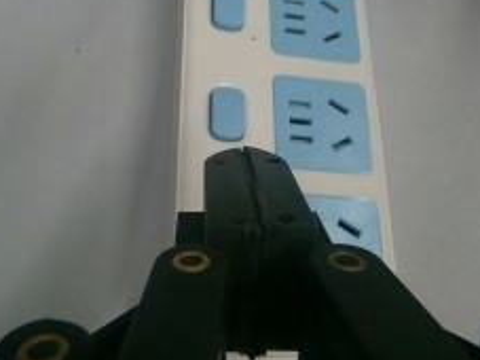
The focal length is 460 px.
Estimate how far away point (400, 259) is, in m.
0.177
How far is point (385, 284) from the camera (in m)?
0.065
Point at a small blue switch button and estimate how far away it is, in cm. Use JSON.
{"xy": [227, 98], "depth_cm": 15.3}
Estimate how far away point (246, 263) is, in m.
0.076
